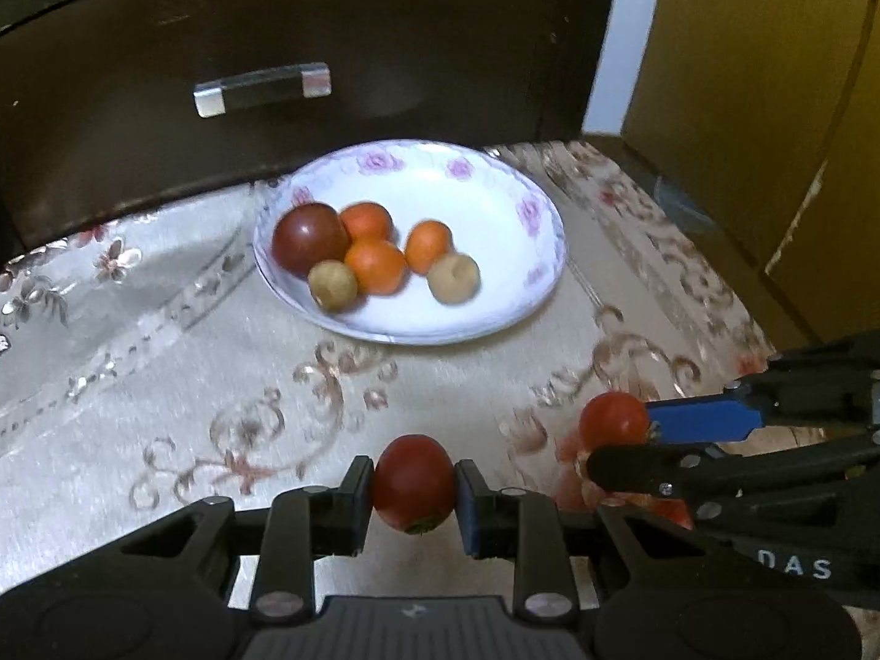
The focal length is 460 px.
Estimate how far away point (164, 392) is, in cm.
21.7
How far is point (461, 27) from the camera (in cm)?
25.9
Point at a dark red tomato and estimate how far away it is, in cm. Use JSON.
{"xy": [414, 486], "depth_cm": 13.7}
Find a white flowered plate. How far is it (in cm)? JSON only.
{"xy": [502, 220], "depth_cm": 28.5}
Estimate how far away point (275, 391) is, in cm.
22.4
